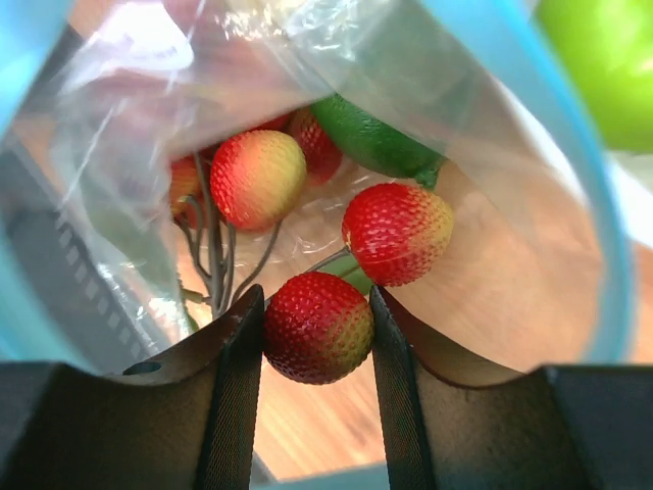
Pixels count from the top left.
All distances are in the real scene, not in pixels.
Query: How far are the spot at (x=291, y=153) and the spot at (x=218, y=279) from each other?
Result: 0.087 meters.
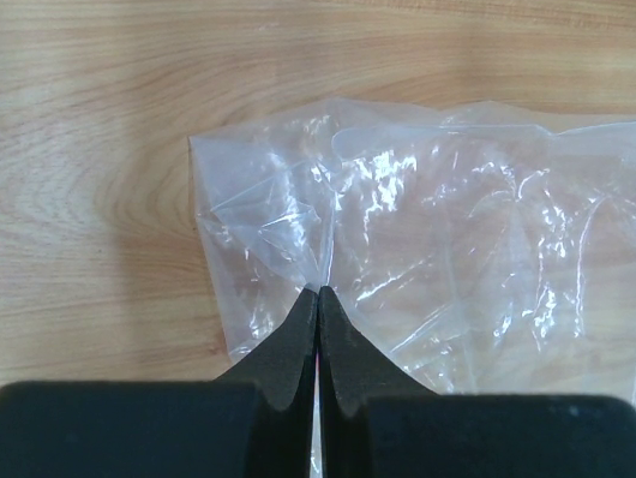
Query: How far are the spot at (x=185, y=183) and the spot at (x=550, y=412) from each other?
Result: 0.131 meters.
